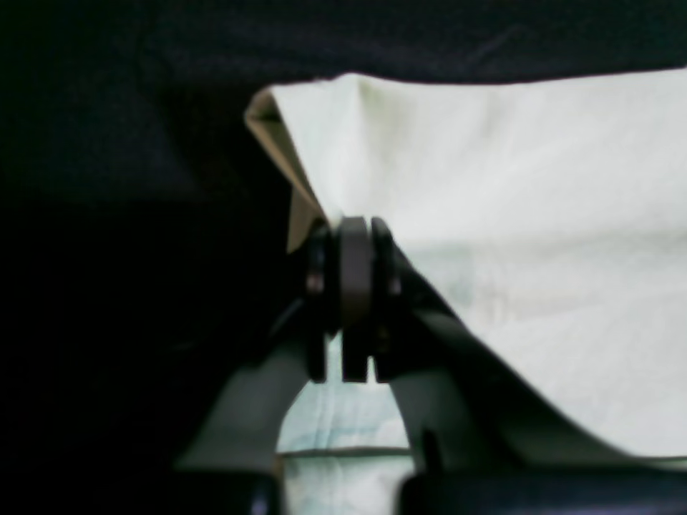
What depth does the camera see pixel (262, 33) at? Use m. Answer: approximately 0.114 m
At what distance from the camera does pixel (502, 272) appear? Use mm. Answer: approximately 141 mm
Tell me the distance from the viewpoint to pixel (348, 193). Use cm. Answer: approximately 12.6 cm
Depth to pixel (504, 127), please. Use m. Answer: approximately 0.127 m
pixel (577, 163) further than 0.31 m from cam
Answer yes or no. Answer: no
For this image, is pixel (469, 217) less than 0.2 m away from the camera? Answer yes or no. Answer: yes
